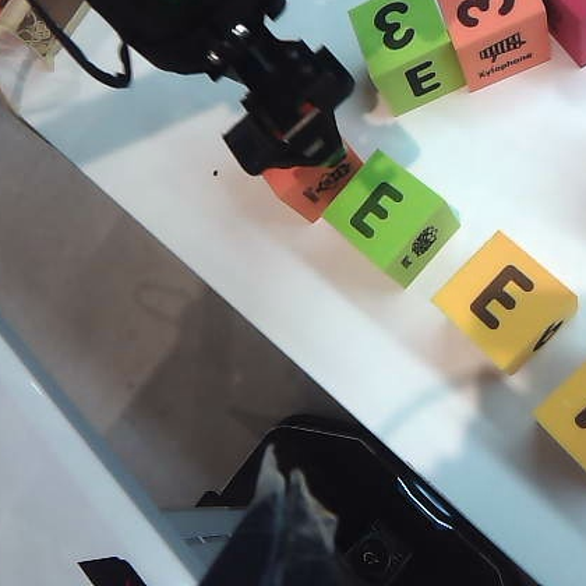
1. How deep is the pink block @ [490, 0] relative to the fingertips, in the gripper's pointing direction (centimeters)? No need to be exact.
about 31 cm
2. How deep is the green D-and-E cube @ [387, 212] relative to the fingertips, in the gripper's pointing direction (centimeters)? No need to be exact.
about 24 cm
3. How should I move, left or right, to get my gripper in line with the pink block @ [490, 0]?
right
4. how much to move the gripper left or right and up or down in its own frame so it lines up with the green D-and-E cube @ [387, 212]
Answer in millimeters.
right 27 mm, down 80 mm
